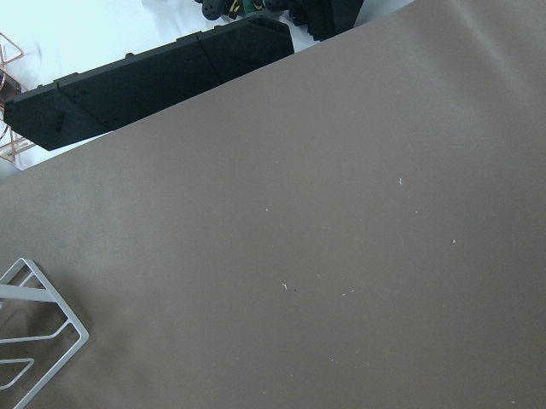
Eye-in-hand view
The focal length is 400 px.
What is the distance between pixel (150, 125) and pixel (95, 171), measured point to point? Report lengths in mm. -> 91 mm
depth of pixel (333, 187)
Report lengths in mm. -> 437 mm
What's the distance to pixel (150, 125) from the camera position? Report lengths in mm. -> 506 mm
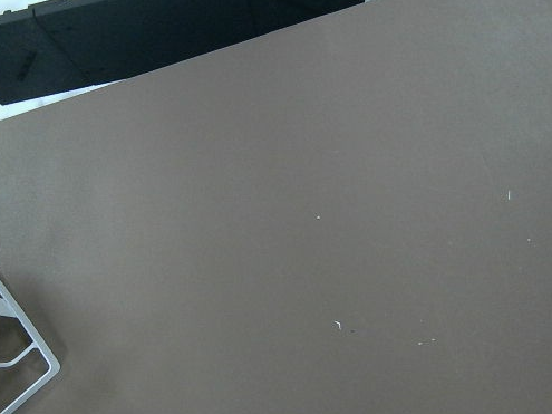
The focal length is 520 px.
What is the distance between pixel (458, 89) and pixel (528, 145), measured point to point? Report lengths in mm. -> 71 mm
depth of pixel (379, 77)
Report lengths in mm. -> 454 mm
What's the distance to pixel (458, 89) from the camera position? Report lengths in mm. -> 443 mm
